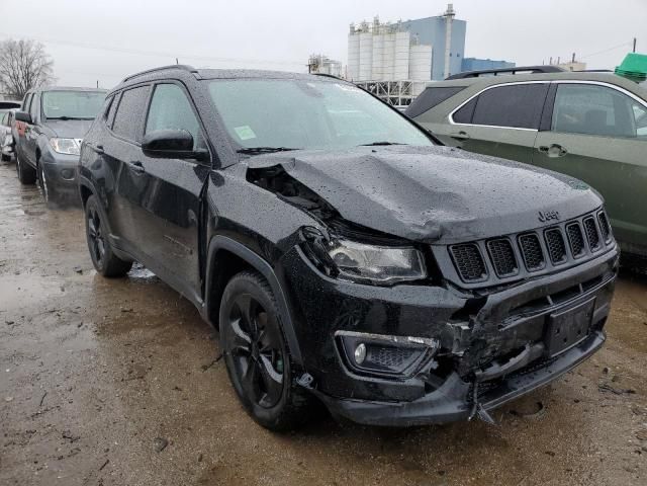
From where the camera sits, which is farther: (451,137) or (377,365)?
(451,137)

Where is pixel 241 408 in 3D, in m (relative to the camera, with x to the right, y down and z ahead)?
(-0.43, 0.87, 2.89)

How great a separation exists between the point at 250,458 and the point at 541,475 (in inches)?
50.1

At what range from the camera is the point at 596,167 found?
468 cm

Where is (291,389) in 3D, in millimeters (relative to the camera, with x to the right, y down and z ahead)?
(-137, 627, 2361)

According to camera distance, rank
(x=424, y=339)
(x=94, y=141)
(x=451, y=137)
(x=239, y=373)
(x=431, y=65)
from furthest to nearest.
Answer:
(x=431, y=65) → (x=451, y=137) → (x=94, y=141) → (x=239, y=373) → (x=424, y=339)

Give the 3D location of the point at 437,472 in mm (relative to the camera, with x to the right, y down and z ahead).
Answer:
(493, 993, 2387)

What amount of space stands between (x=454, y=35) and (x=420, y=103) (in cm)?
3832

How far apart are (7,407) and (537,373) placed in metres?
2.68

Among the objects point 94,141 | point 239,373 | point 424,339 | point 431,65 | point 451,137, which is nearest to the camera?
point 424,339

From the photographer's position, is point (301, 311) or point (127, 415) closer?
point (301, 311)

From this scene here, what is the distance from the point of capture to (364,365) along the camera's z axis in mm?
2104

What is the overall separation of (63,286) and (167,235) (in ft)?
6.98

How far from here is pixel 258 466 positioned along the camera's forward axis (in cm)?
244

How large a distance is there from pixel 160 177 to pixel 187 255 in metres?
0.57

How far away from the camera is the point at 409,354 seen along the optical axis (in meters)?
2.07

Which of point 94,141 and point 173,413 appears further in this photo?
point 94,141

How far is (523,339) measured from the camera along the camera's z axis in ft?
7.14

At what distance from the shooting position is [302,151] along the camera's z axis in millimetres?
2957

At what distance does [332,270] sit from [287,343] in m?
0.42

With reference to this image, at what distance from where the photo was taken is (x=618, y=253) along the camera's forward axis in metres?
2.79

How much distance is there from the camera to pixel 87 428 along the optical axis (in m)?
2.73

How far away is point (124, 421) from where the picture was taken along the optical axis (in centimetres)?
280
